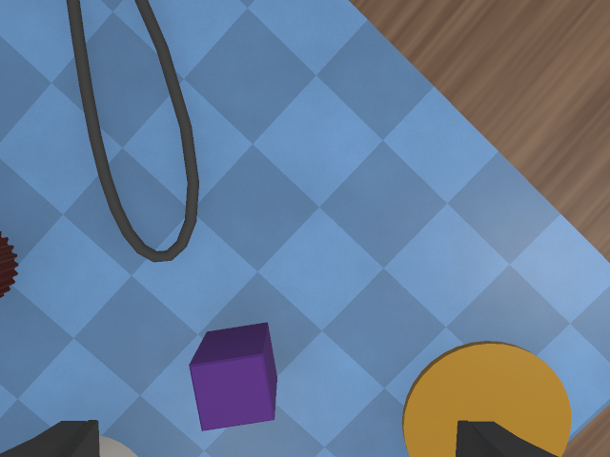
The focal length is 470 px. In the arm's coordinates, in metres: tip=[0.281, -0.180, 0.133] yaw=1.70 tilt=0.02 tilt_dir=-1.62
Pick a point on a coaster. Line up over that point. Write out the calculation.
Coaster: pixel (485, 394)
Going straight down, the gripper lands at: (286, 288)
Gap right in the image ≈ 0.104 m
Gap up in the image ≈ -0.054 m
Image right, in the arm's axes = (cos(yaw), sin(yaw)) = (cos(1.70), sin(1.70)) = (-0.129, 0.992)
Image up, in the arm's axes = (-sin(yaw), cos(yaw)) = (-0.992, -0.129)
Move = gap right · image right + gap up · image up = 0.104 · (-0.129, 0.992) + (-0.054) · (-0.992, -0.129) = (0.040, 0.110) m
Goal = tip + move = (0.281, -0.180) + (0.040, 0.110) = (0.321, -0.070) m
Distance to move = √(0.040² + 0.110²) = 0.117 m
Lined up already (within 0.02 m)? 0.117 ≥ 0.02, so no
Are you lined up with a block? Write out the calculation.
Block: pixel (234, 377)
Going straight down, the gripper lands at: (286, 288)
Gap right in the image ≈ -0.021 m
Gap up in the image ≈ -0.029 m
Image right, in the arm's axes = (cos(yaw), sin(yaw)) = (cos(1.70), sin(1.70)) = (-0.129, 0.992)
Image up, in the arm's axes = (-sin(yaw), cos(yaw)) = (-0.992, -0.129)
Move = gap right · image right + gap up · image up = -0.021 · (-0.129, 0.992) + (-0.029) · (-0.992, -0.129) = (0.031, -0.017) m
Goal = tip + move = (0.281, -0.180) + (0.031, -0.017) = (0.312, -0.197) m
Distance to move = √(0.031² + (-0.017)²) = 0.035 m
Lined up (within 0.02 m)? 0.035 ≥ 0.02, so no
